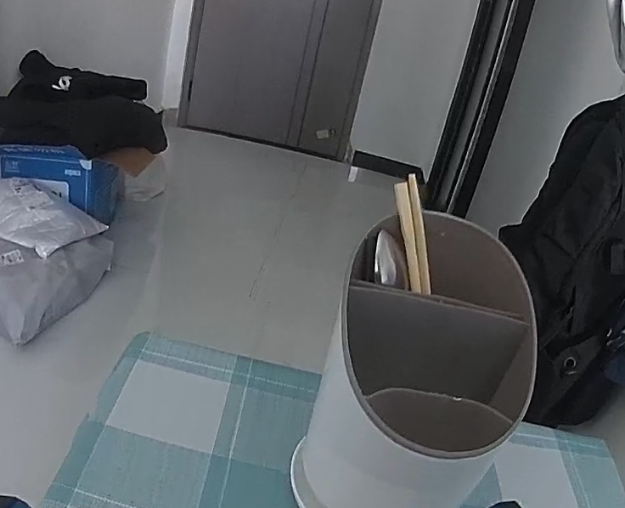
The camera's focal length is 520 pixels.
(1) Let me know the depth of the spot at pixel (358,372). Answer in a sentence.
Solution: The camera is separated from the spot at pixel (358,372) by 28.1 cm.
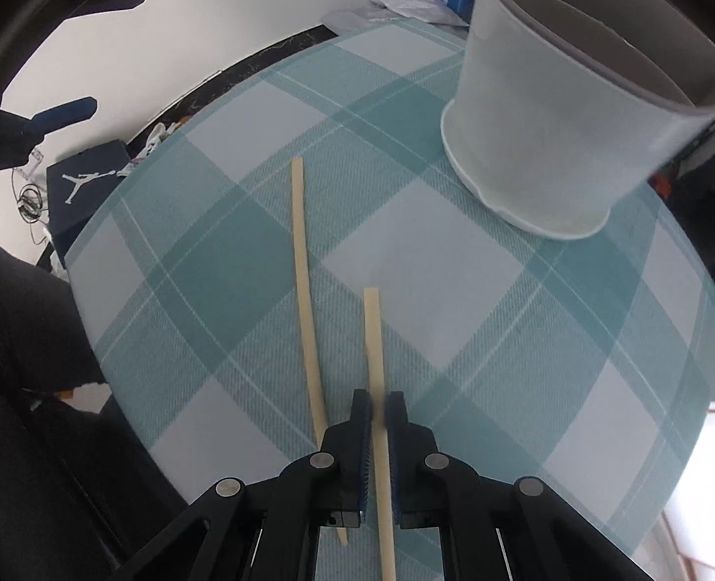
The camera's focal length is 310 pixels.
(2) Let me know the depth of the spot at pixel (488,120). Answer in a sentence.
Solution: The camera is separated from the spot at pixel (488,120) by 10.8 cm.
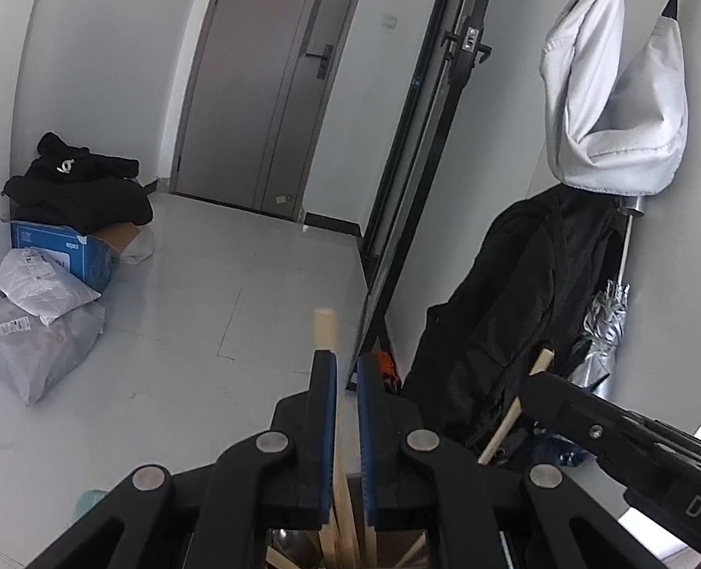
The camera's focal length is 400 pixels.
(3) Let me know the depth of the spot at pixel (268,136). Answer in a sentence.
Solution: The camera is separated from the spot at pixel (268,136) by 219.8 cm.
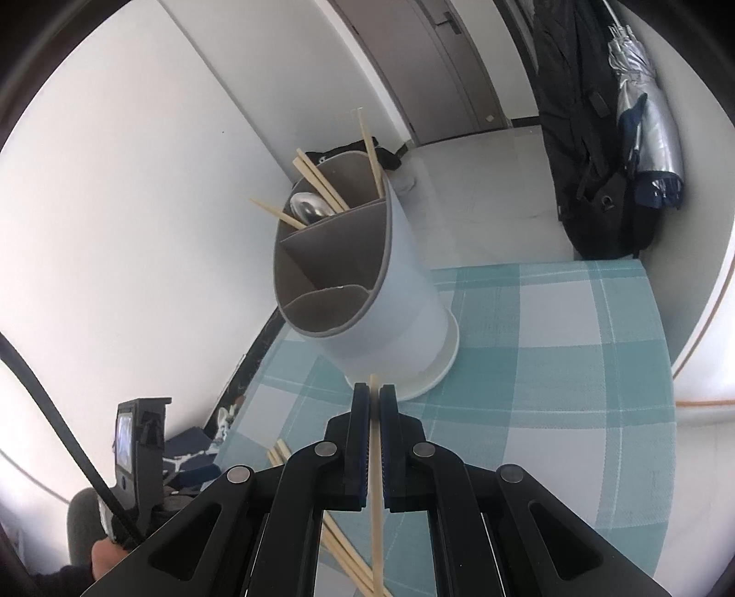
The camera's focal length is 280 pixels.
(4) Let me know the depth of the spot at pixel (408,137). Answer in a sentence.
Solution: The camera is separated from the spot at pixel (408,137) by 213.3 cm.
